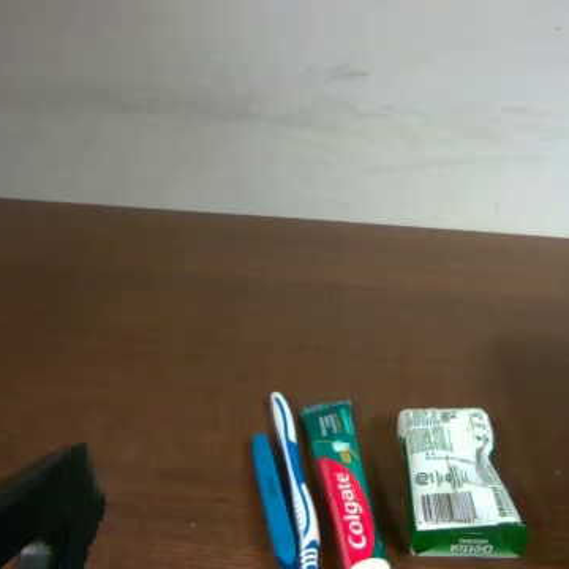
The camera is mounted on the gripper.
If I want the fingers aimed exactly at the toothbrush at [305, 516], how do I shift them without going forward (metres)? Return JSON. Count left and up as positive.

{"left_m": 0.023, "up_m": -0.150}

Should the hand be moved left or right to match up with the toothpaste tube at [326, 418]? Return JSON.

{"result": "left"}

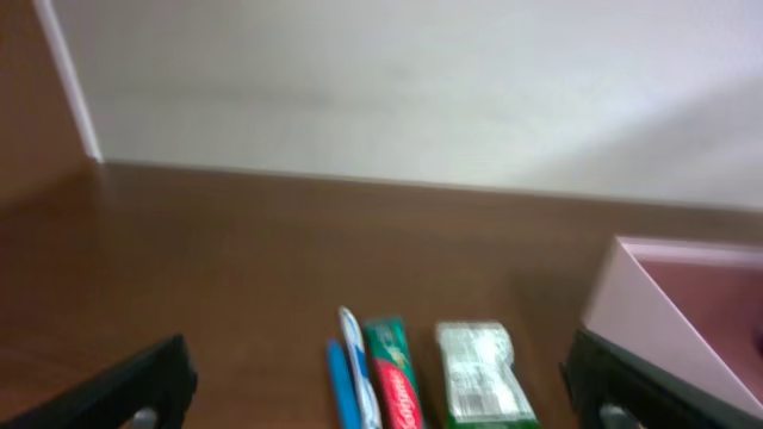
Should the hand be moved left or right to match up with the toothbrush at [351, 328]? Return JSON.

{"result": "left"}

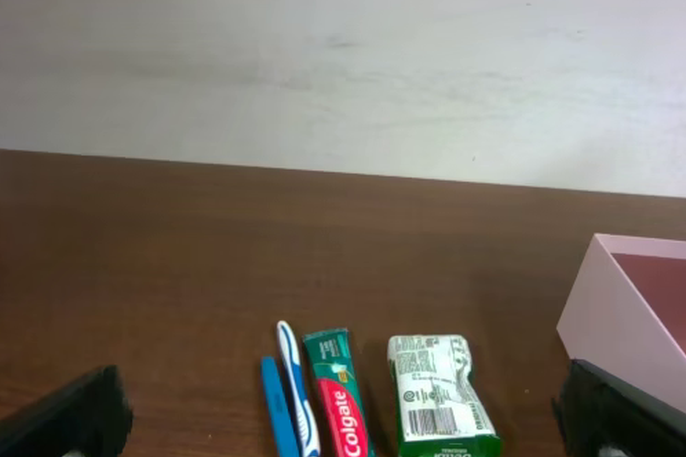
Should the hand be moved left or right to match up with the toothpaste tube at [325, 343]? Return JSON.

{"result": "left"}

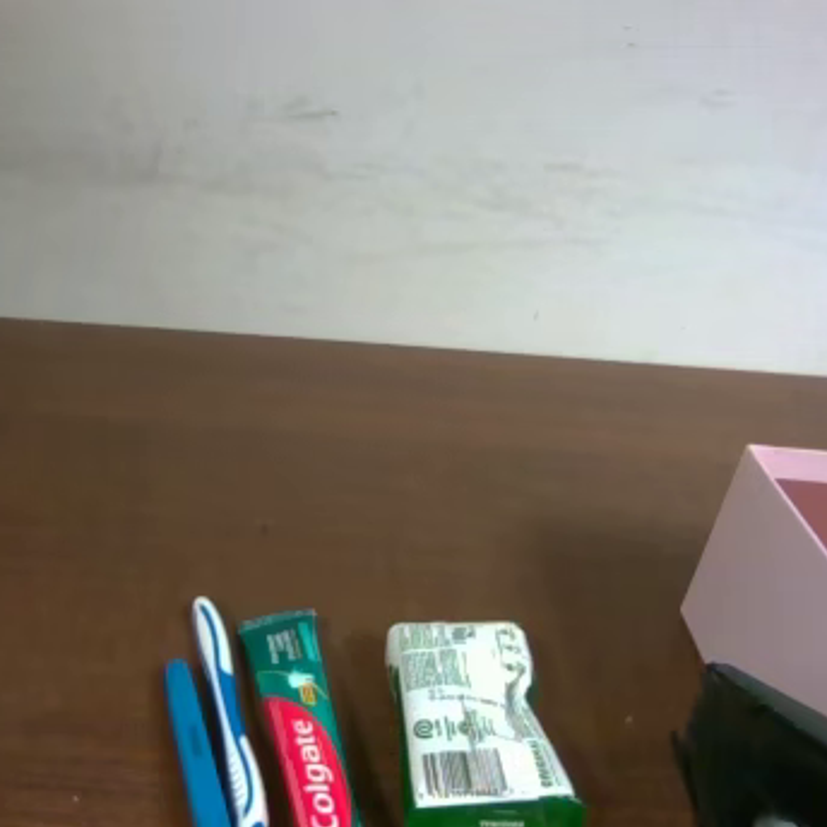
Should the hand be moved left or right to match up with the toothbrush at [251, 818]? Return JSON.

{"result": "left"}

